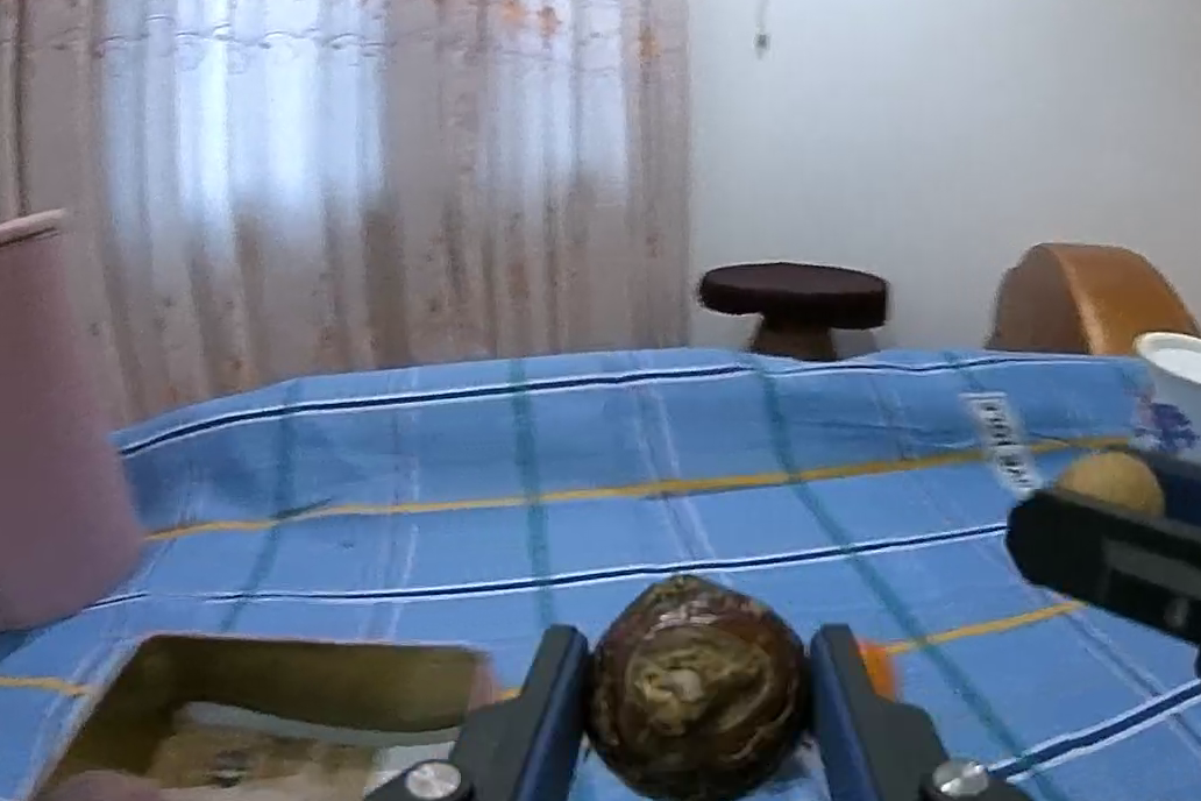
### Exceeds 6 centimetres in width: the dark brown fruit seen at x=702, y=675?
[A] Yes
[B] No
B

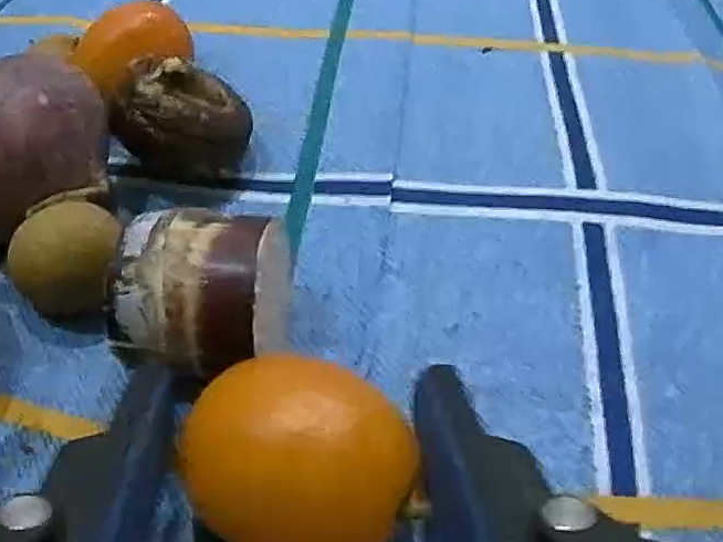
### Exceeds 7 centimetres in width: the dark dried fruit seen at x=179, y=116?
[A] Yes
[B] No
B

